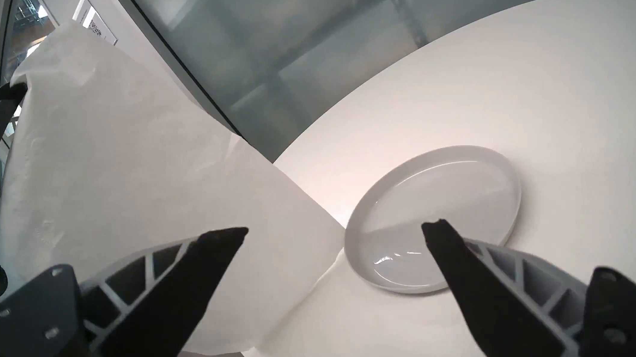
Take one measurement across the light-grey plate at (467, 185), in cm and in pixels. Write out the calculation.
Real size ~ 18.2 cm
Edge pixels: (357, 274), (508, 161)
Apparent size = sqrt((508 - 357)**2 + (274 - 161)**2) = 189 px
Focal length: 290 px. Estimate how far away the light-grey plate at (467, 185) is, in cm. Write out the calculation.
Distance from the camera = focal length * real size / apparent size = 290 * 18.2 / 189 = 27.9 cm
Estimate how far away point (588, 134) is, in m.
0.245
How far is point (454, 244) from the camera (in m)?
0.085
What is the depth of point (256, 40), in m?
1.116
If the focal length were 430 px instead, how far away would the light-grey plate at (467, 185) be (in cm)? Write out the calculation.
Distance from the camera = focal length * real size / apparent size = 430 * 18.2 / 189 = 41.4 cm
